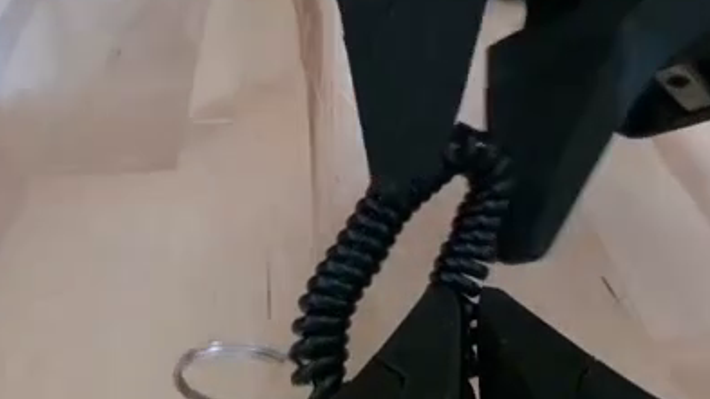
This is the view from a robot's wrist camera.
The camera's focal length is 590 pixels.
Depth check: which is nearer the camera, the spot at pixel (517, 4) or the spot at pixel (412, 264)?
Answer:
The spot at pixel (412, 264)
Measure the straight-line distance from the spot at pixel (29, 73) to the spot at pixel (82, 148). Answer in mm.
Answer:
61 mm
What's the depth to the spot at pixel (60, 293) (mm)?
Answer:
172 mm
